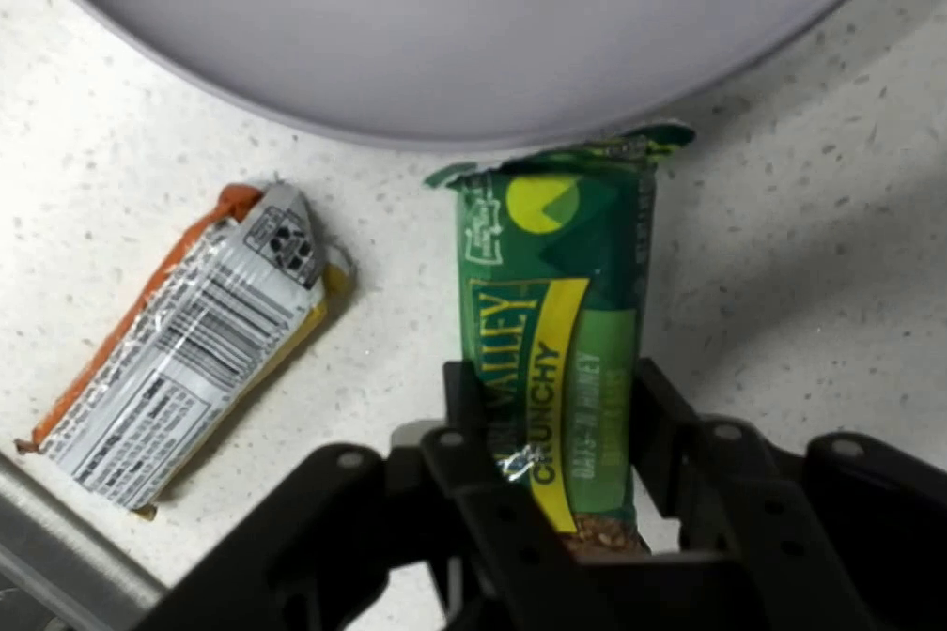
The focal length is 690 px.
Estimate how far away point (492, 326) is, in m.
0.148
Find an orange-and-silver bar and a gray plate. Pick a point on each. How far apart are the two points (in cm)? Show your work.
Orange-and-silver bar: pixel (184, 348), depth ≈ 18.8 cm
Gray plate: pixel (457, 66), depth ≈ 17.5 cm
Gap in the image plane ≈ 10.3 cm
Depth gap = 18.8 − 17.5 = 1.3 cm
Total distance = √(gap in the image plane² + depth gap²) = √(10.3² + 1.3²) = 10.4 cm
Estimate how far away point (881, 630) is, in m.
0.084
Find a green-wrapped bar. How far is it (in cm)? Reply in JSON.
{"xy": [541, 245], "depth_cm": 14.0}
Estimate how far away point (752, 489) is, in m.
0.104
